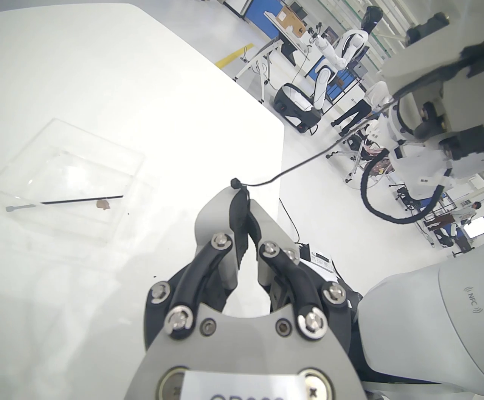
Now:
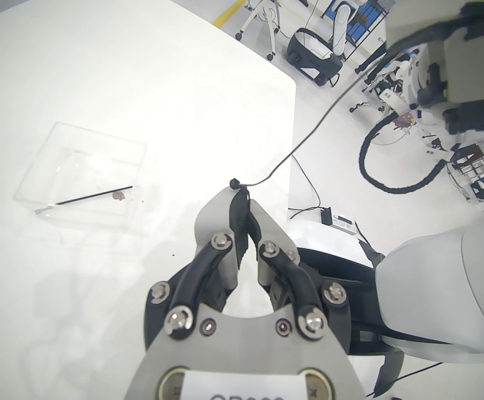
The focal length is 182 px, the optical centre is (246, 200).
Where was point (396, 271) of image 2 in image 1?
[378, 307]
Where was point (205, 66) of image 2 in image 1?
[206, 98]
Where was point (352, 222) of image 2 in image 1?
[329, 261]
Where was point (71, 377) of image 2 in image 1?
out of view
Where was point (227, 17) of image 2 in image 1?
[225, 64]
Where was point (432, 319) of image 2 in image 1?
[416, 357]
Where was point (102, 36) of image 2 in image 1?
[113, 55]
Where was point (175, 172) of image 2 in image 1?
[168, 188]
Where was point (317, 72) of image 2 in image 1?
[299, 121]
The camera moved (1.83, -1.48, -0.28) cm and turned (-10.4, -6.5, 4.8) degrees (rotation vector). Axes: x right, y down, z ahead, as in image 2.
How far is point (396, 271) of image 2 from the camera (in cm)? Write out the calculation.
In image 1: (378, 307)
Lens distortion: too large to triangulate
Depth by eye ≈ 36.4 cm
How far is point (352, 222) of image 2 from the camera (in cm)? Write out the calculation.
In image 1: (329, 261)
Lens distortion: small
Without the rotation = (329, 261) rotated by (10.4, 6.5, -4.8) degrees = (355, 221)
Shift in x = 355 − 352 = 3 px, too small to triangulate
Depth by eye ≈ 131.4 cm
